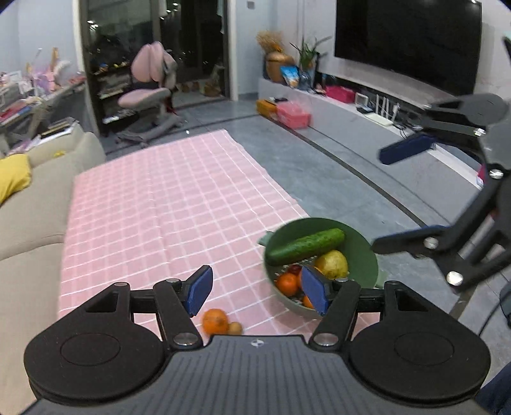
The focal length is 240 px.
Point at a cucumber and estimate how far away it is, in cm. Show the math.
Pixel: (307, 246)
Edges: (303, 236), (310, 257)
Size in pixels = √((310 - 303)² + (257 - 236)²) = 22 px
Real size ≈ 3.8 cm
Depth = focal length · real size / size in pixels = 240 · 3.8 / 22 = 41.5 cm
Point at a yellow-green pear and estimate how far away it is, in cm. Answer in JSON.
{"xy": [332, 263], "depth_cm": 39.2}
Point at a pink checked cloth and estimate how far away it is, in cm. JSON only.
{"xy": [166, 204], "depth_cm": 60.4}
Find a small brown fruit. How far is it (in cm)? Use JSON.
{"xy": [235, 328], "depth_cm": 34.6}
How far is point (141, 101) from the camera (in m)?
1.659
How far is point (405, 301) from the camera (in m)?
0.080
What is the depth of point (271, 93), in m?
2.421
